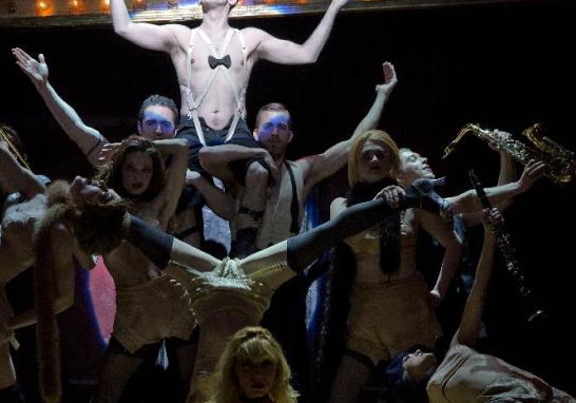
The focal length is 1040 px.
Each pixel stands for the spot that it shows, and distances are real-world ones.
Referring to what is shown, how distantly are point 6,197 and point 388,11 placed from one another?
247 centimetres

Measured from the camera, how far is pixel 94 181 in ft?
12.9

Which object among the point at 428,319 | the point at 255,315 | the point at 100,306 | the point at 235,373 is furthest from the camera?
the point at 100,306

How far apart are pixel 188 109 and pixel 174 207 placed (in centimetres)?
93

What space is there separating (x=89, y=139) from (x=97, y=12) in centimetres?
98

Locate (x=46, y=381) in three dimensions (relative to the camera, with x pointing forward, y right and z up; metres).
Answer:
(3.70, -0.87, -0.65)

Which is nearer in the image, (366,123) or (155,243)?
(155,243)

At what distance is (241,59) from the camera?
5.59 meters

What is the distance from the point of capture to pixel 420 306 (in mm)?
4711

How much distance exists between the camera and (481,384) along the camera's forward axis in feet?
13.1

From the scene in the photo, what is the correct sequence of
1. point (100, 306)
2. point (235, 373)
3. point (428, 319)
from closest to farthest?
point (235, 373)
point (428, 319)
point (100, 306)

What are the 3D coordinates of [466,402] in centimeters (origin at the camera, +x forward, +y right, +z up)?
(405, 69, -78)

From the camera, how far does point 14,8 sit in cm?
582

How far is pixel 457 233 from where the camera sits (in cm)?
501

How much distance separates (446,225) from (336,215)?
2.42 ft

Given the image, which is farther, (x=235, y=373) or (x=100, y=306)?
(x=100, y=306)

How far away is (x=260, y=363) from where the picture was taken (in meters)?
3.28

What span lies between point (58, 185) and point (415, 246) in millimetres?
1725

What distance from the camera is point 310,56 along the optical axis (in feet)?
18.5

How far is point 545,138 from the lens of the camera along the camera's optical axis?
4885 mm

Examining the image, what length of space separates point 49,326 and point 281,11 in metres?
2.70

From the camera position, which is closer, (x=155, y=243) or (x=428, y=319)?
(x=155, y=243)

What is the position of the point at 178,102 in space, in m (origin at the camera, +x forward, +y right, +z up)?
(7.29, -0.76, 0.69)
